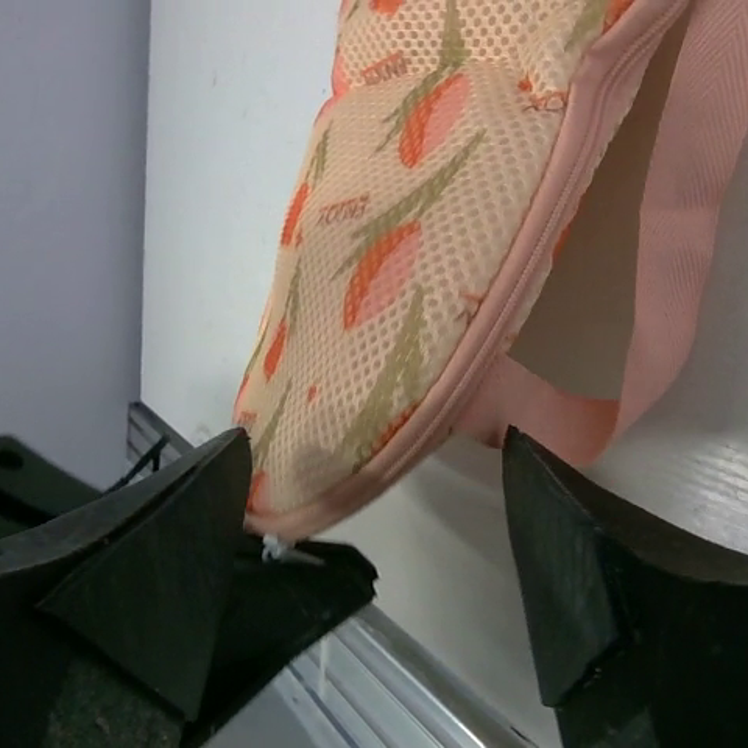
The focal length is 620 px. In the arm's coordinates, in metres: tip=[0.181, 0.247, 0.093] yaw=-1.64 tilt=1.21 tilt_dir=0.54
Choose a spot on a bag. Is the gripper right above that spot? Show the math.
Bag: at (468, 125)
Spot straight below the gripper: (374, 446)
Offset right in the image ≈ 0.014 m
Offset up in the image ≈ 0.077 m
Image right, in the arm's axes = (cos(yaw), sin(yaw)) = (cos(-1.64), sin(-1.64)) = (-0.069, -0.998)
Image up, in the arm's axes = (-sin(yaw), cos(yaw)) = (0.998, -0.069)
Move = offset right × image right + offset up × image up = 0.014 × (-0.069, -0.998) + 0.077 × (0.998, -0.069) = (0.076, -0.019) m
New position = tip + move = (0.181, 0.247) + (0.076, -0.019) = (0.257, 0.228) m
Distance to move = √(0.076² + (-0.019)²) = 0.078 m
Lined up (within 0.02 m)? 0.078 ≥ 0.02, so no
